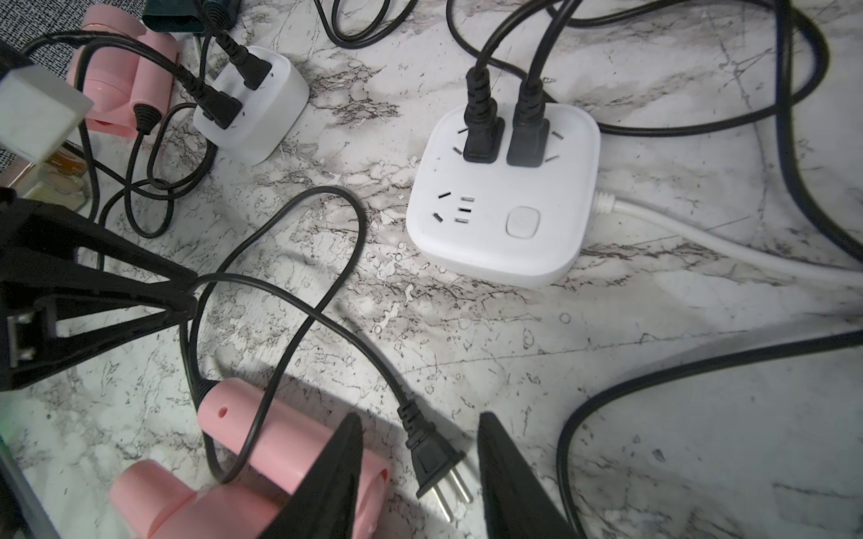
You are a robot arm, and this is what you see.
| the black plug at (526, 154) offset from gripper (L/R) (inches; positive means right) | 2.2 |
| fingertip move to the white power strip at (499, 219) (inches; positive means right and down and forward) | (1.6, -1.3, 3.6) |
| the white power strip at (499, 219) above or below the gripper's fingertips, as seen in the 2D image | above |
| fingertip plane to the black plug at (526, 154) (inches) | 4.1 |
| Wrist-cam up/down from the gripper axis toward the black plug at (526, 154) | up |
